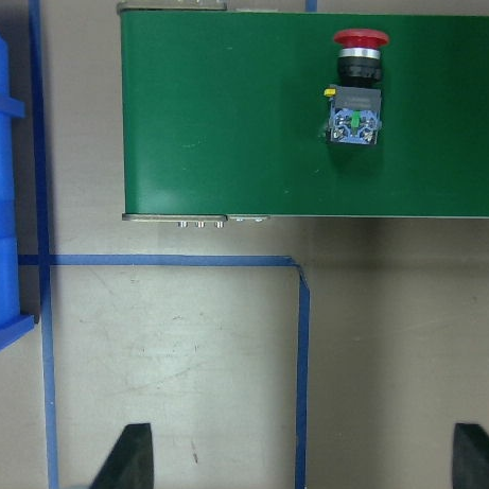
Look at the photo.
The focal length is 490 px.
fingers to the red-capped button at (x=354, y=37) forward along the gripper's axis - 9 inches
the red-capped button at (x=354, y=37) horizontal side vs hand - right
